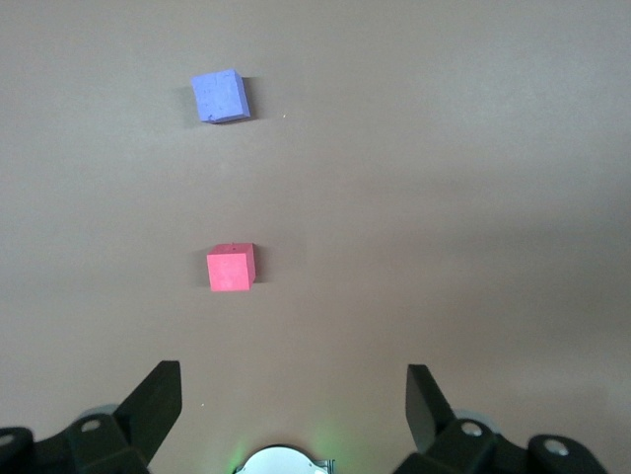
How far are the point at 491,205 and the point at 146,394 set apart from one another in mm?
608

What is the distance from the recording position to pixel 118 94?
0.572 metres

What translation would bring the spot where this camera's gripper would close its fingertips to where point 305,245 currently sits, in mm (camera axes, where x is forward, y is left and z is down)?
(466, 12, -55)

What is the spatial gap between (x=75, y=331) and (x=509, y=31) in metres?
0.853

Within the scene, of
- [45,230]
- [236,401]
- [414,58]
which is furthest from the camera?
[236,401]

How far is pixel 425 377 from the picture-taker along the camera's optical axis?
0.137m

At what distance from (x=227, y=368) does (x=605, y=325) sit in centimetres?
67.7

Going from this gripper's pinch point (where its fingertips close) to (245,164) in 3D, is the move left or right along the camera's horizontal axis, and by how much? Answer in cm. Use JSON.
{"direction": "left", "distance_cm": 10.5}

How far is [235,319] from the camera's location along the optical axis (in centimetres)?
66.2

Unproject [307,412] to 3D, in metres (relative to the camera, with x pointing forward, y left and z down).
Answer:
(0.709, 0.021, 0.318)

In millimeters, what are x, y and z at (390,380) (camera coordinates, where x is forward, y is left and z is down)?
(693, -131, 253)

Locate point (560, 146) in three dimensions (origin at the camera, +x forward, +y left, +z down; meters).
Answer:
(0.595, -0.380, -0.149)

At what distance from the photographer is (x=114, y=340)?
670 millimetres

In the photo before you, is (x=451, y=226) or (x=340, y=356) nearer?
(x=451, y=226)

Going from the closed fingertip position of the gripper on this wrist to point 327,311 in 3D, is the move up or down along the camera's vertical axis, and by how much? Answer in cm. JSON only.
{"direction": "down", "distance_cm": 5.9}

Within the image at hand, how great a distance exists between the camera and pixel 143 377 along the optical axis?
0.688m

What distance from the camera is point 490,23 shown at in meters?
0.553

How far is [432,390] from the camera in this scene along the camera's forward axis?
129 millimetres

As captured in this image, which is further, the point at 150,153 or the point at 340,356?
the point at 340,356

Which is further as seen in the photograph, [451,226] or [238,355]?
[238,355]

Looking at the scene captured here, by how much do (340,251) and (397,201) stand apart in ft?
0.401

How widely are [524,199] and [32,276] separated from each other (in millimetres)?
827

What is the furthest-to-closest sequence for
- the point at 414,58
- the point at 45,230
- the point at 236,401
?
the point at 236,401 > the point at 45,230 > the point at 414,58

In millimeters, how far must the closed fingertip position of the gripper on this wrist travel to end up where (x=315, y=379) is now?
560

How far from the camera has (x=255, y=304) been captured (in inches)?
25.81

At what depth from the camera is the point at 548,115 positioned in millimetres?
584

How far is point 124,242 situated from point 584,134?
2.476ft
